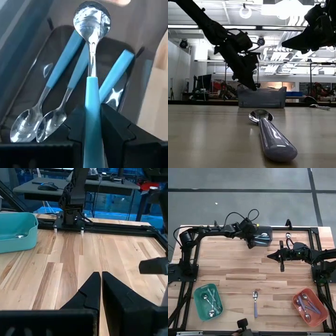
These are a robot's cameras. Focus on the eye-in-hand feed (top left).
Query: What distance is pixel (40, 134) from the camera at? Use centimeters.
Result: 15.1 cm
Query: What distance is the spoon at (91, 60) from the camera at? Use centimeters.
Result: 10.8 cm
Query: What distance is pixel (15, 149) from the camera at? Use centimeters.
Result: 3.4 cm
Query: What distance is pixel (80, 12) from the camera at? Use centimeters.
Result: 11.7 cm
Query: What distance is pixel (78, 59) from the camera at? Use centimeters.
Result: 18.9 cm
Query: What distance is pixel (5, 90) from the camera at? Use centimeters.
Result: 17.8 cm
